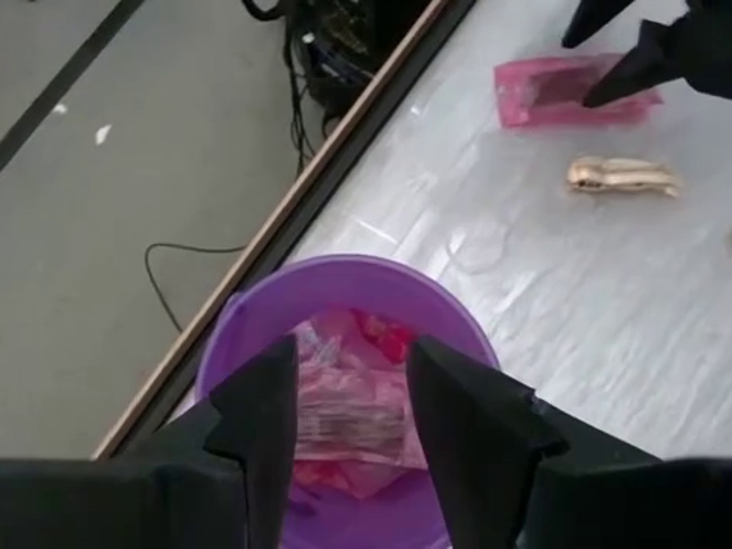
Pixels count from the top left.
<question>Which ways, and how much each, should the gripper shift so its fingertips land on the wider purple bucket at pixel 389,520? Use centimeters.</question>
<answer>Right 3.1 centimeters, then down 15.3 centimeters, then forward 10.4 centimeters.</answer>
<question>Camera frame question: should the TCP go up or down to point at the pink packet at pixel 545,84?</question>
<answer>Up.</answer>
<question>Can you tell how far the pink packet at pixel 545,84 is from the camera? Use centimeters.</question>
<answer>Around 37.8 centimeters.</answer>
<question>Side offset from my fingertips to the pink packet at pixel 545,84? Use centimeters.</question>
<answer>Right 16.9 centimeters.</answer>
